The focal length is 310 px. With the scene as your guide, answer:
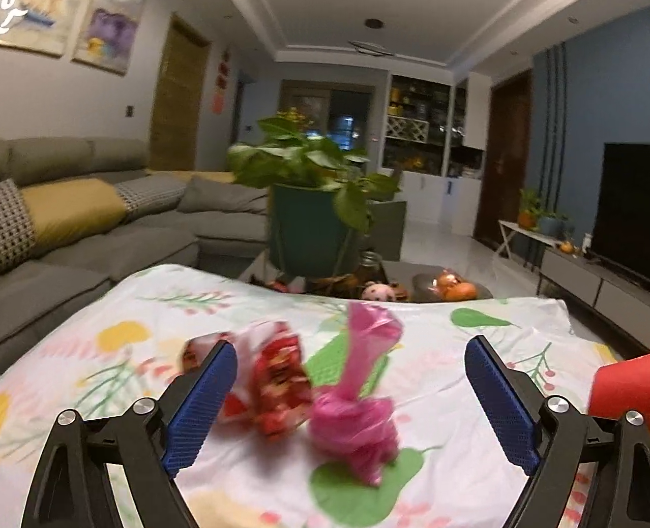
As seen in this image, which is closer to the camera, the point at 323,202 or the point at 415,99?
the point at 323,202

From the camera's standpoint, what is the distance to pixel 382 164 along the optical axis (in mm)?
4639

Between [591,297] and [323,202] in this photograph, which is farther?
[591,297]

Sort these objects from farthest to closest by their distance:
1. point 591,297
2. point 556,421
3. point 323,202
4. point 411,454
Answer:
point 591,297
point 323,202
point 411,454
point 556,421

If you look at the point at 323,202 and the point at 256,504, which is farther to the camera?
the point at 323,202

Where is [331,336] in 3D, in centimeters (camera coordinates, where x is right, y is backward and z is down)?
(0.7, -34.1, 8.1)

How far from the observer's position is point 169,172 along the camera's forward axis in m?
2.101

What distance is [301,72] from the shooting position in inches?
169.35

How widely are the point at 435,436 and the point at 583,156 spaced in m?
2.813

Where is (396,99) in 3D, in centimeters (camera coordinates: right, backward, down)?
(108.1, -430.9, -260.6)

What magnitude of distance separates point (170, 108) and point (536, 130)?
372.0 centimetres

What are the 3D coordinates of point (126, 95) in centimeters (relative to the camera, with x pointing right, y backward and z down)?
(-152.4, -171.9, -124.5)

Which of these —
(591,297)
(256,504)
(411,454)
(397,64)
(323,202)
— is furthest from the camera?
(397,64)

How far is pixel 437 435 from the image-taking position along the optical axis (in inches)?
7.98

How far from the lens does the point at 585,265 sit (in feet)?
4.954

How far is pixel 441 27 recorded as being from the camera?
2.676 m

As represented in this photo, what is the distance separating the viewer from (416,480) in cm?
16.4

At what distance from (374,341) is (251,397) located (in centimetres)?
8.2

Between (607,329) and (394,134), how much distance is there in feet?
13.284

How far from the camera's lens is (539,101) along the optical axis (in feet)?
7.758

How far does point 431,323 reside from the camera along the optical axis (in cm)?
37.8

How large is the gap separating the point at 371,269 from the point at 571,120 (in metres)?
2.672

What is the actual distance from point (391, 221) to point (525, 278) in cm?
142.0
